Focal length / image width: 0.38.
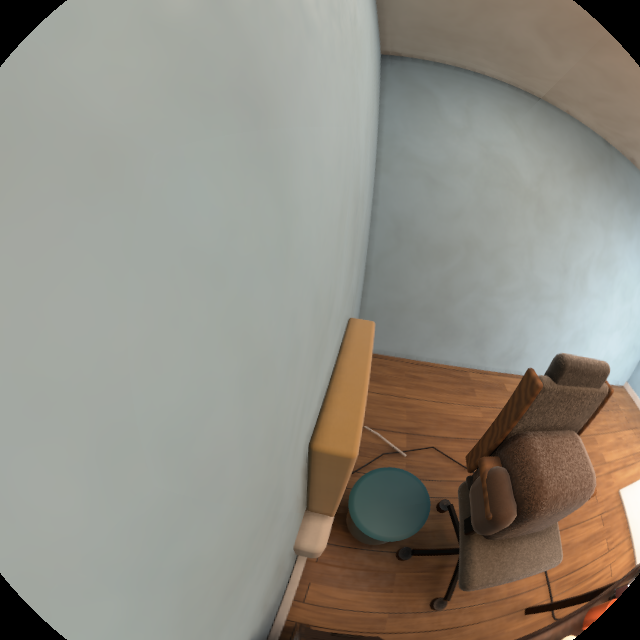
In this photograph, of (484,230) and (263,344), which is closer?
(263,344)

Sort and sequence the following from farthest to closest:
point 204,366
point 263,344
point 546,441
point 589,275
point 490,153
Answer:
point 589,275, point 490,153, point 546,441, point 263,344, point 204,366

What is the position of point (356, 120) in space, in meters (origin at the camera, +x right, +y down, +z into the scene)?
(0.082, -0.447, 0.420)

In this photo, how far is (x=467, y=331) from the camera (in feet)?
6.53

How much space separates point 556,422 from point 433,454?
99.2 centimetres

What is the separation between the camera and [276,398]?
0.743 feet

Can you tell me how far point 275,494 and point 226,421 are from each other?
0.22m

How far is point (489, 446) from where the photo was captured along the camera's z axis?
2.110ft

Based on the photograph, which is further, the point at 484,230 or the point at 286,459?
the point at 484,230

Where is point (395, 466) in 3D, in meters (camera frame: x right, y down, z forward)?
(0.472, 0.916, 1.300)

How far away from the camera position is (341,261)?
1.691ft

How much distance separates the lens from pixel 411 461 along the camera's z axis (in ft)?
4.34

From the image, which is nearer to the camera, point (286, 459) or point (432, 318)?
point (286, 459)

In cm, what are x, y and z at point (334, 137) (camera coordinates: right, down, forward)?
(2.0, -24.6, 26.8)

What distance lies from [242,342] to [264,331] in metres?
0.03

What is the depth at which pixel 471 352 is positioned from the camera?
2.07 meters

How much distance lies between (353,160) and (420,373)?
6.638 ft

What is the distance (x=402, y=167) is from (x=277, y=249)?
1.84 m

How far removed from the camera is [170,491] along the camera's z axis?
8.1cm

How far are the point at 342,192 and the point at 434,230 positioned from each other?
161.1 cm

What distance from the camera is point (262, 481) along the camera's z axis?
213mm

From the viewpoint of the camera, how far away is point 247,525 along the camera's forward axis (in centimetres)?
17.9

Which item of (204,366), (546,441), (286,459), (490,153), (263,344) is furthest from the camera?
(490,153)
